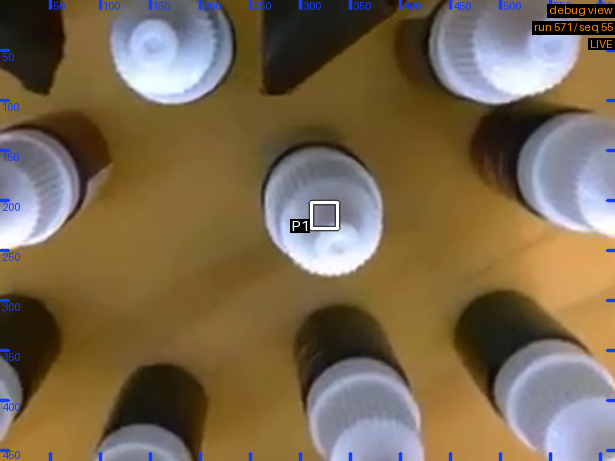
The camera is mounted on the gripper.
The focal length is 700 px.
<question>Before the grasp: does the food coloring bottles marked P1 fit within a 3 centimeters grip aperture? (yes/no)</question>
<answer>yes</answer>
